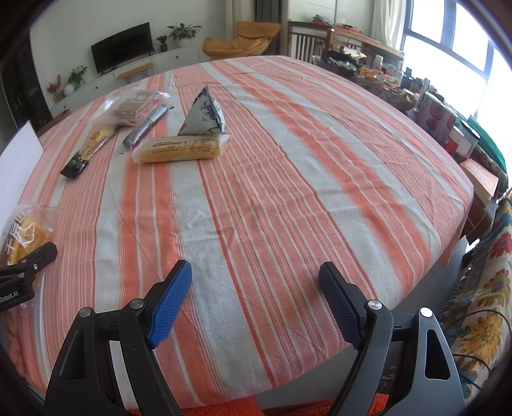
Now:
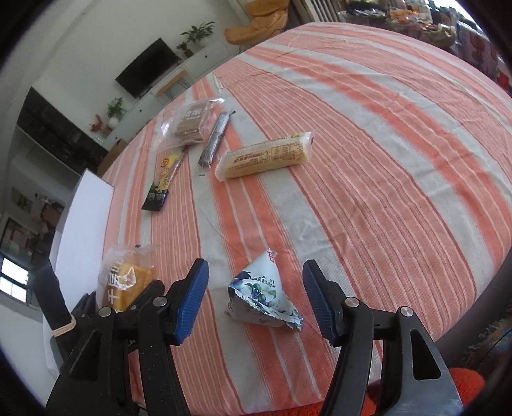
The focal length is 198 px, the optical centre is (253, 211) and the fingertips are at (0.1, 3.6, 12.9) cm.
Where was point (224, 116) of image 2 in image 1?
[162, 107]
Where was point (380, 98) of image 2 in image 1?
[308, 126]
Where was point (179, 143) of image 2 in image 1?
[114, 120]
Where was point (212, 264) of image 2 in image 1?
[103, 236]
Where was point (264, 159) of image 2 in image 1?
[181, 147]
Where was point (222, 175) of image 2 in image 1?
[138, 157]
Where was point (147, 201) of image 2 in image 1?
[67, 166]
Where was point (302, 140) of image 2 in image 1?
[220, 139]
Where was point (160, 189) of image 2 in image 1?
[82, 158]
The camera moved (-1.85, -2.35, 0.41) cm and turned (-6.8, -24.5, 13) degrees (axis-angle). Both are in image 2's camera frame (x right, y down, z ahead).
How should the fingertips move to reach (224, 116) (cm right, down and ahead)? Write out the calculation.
Same point in image 1: (162, 107)
Lens distortion: too large to triangulate
Estimated depth ≈ 25.4 cm
Right of the camera ≈ -4.1 cm
Down from the camera ≈ -13.5 cm
From the fingertips = (right, down, depth) - fingertips = (-4.1, -13.5, 25.4) - (0.1, 3.6, 12.9) = (-4.2, -17.1, 12.5) cm
Between the fingers? no
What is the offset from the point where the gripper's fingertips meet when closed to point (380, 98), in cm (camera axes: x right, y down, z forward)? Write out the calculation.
Same point in image 1: (308, 126)
Lens distortion: too large to triangulate
Estimated depth ≈ 15.8 cm
Right of the camera ≈ 14.0 cm
Down from the camera ≈ -12.5 cm
From the fingertips = (right, down, depth) - fingertips = (14.0, -12.5, 15.8) - (0.1, 3.6, 12.9) = (13.9, -16.1, 2.9) cm
Between the fingers? no
